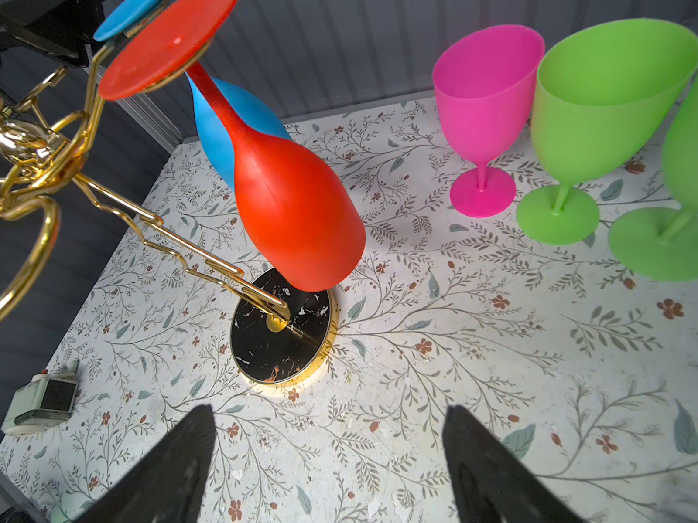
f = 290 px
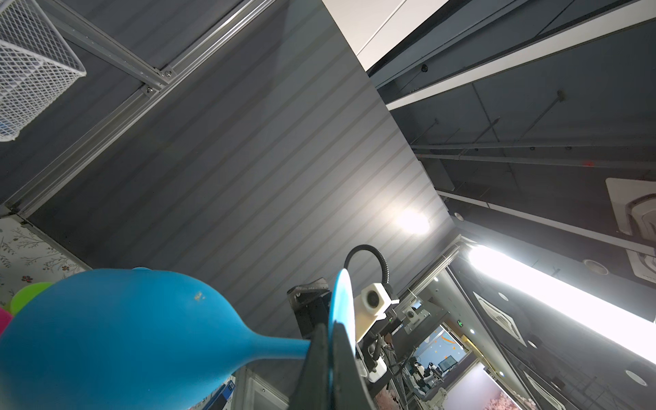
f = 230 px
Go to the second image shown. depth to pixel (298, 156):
72.4 cm
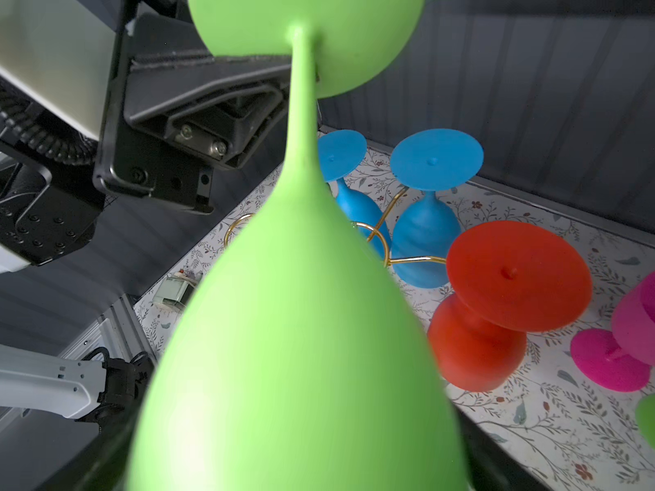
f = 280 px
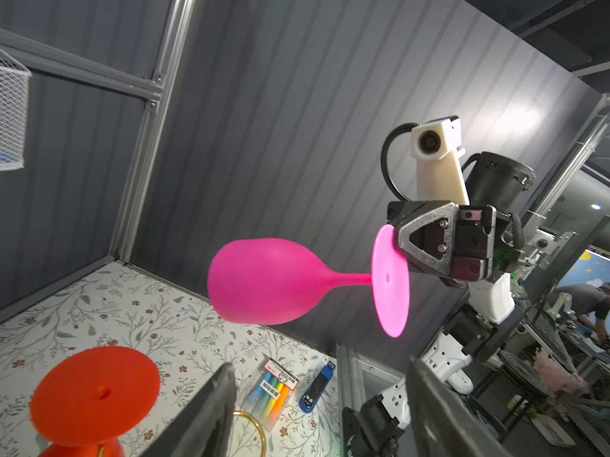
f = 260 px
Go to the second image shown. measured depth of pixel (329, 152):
74.4 cm
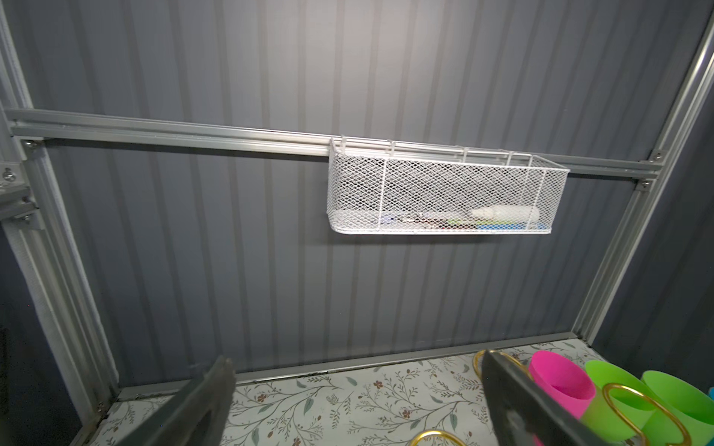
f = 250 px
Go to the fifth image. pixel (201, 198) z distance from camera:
42.9 cm
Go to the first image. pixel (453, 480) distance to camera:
9.2 cm
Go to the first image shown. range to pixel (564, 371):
28.0 cm
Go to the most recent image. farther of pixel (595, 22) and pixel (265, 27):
Pixel (595, 22)
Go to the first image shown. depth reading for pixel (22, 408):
42.5 cm
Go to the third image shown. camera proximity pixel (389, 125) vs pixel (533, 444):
Pixel (533, 444)
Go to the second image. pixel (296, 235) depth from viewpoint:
77.2 cm
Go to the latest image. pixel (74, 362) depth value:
44.4 cm
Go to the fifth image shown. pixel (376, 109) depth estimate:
43.6 cm
